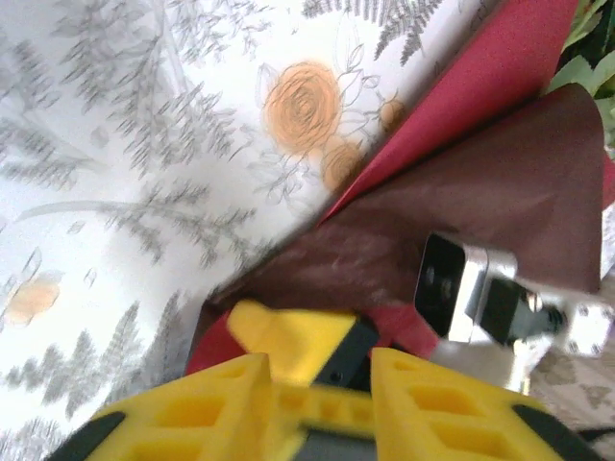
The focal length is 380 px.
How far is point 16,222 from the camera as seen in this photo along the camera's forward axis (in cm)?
12.2

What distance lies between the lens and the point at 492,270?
0.140m

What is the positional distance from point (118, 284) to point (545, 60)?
9.82 inches

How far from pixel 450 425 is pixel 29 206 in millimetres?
137

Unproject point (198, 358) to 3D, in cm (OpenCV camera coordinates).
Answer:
(-5.4, 6.1, 17.8)

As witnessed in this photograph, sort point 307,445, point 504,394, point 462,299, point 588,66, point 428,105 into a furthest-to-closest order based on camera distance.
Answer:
point 588,66 > point 428,105 > point 462,299 > point 307,445 > point 504,394

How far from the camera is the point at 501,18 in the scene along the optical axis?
0.184 m

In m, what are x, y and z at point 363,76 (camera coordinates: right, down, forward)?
(0.025, -0.074, 0.179)

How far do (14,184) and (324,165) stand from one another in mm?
125

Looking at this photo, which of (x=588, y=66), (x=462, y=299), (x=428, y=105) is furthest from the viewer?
(x=588, y=66)

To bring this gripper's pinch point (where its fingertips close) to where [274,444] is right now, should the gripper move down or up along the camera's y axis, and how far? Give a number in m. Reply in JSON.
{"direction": "down", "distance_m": 0.026}

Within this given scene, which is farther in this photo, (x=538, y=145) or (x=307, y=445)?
(x=538, y=145)

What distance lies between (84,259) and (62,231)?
1.4 cm

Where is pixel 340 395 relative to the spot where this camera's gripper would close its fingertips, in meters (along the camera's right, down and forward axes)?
(0.008, 0.021, 0.031)

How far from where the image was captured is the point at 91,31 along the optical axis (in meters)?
0.112

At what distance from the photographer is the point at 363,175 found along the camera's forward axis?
18.8 centimetres

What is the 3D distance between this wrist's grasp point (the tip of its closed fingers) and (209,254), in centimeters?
9.4

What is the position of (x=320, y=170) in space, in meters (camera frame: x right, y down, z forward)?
(0.005, -0.030, 0.188)

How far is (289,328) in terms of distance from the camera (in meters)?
0.185

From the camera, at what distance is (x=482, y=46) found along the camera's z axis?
0.185 metres

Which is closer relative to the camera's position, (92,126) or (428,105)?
(92,126)

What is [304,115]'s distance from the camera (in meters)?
0.169

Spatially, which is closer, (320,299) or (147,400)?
(147,400)

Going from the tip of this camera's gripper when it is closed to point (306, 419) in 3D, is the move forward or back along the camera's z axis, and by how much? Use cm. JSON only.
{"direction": "forward", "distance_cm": 1.9}

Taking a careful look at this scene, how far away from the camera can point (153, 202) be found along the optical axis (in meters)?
0.145

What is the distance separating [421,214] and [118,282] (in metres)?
0.143

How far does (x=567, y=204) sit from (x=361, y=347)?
13.3 cm
